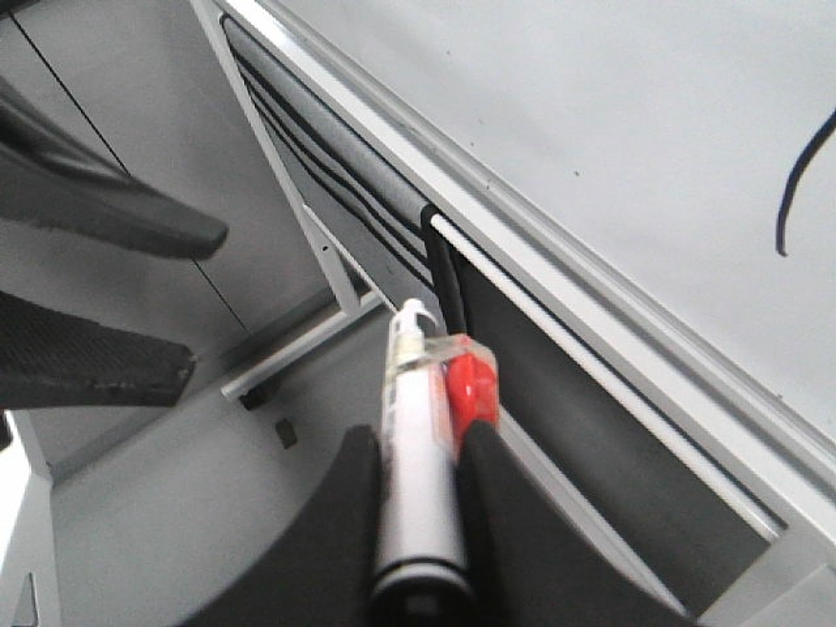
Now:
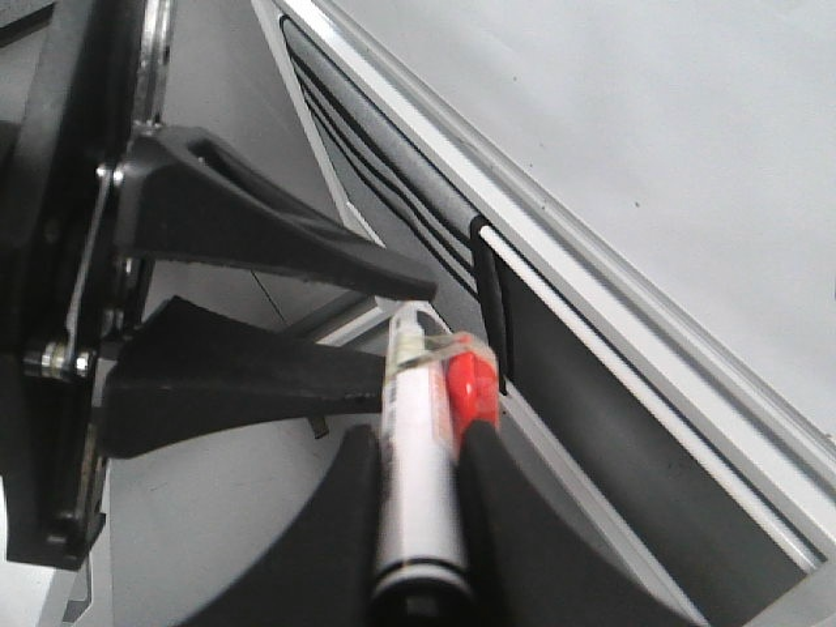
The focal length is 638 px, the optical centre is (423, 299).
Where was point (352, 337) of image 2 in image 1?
[314, 345]
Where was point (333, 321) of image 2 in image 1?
[294, 331]
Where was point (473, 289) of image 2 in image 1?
[430, 282]
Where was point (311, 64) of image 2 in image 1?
[254, 62]
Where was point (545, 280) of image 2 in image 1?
[498, 265]
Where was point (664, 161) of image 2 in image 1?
[598, 124]
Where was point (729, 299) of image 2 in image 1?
[673, 264]
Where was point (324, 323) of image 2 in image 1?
[285, 333]
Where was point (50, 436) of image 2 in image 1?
out of view
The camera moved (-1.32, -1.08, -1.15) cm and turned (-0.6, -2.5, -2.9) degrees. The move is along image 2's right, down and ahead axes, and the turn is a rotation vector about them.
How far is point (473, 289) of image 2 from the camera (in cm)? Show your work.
Match in image 1: (430, 282)
Lens distortion: small
Without the rotation = (430, 282) rotated by (0.6, 2.5, 2.9) degrees = (459, 276)
Shift in x = 459 - 473 = -14 px
Pixels from centre = 459 - 423 = 36 px
Depth = (focal length * move right - pixels from centre * move ahead) / shift = (638 * (-1.32) - 36 * (-1.15)) / (-14) = (-842.16 - (-41.4)) / (-14) = -800.76 / (-14) = 57.2 cm
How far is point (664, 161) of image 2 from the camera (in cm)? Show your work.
Match in image 1: (598, 124)
Lens distortion: small
Without the rotation = (598, 124) rotated by (0.6, 2.5, 2.9) degrees = (638, 124)
Shift in y = 124 - 161 = -37 px
Pixels from centre = 124 - 299 = -175 px
Depth = (focal length * move down - pixels from centre * move ahead) / shift = (638 * (-1.08) - (-175) * (-1.15)) / (-37) = (-689.04 - 201.25) / (-37) = -890.29 / (-37) = 24.1 cm
